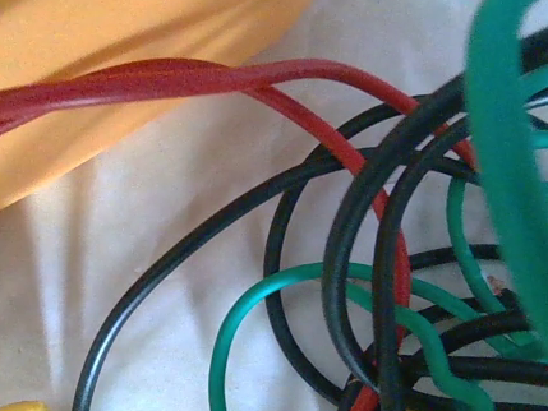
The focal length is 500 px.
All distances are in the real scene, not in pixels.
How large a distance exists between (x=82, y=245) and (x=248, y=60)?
0.188 feet

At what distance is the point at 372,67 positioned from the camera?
12.3 centimetres

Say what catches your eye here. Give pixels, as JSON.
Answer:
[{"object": "red cable", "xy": [139, 81]}, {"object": "black cable", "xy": [82, 397]}, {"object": "green cable", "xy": [219, 372]}]

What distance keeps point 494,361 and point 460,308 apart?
0.056 ft

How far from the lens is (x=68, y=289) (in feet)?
0.321

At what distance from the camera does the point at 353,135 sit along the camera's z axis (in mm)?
110

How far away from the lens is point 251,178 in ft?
0.361

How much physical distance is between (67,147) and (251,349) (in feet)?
0.181

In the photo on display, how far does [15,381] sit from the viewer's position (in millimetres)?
91

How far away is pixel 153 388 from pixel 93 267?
2.8cm

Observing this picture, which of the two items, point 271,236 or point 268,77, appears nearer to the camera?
point 268,77

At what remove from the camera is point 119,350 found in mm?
95

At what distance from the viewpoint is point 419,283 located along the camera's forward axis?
9.6cm

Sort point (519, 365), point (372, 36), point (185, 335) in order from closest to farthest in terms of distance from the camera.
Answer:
point (519, 365) < point (185, 335) < point (372, 36)

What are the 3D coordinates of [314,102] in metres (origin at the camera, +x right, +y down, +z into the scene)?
(0.009, -0.023, 0.118)

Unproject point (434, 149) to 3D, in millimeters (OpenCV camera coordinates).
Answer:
(24, -8, 78)

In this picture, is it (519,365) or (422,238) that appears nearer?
(519,365)

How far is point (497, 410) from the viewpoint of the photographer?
0.079 m
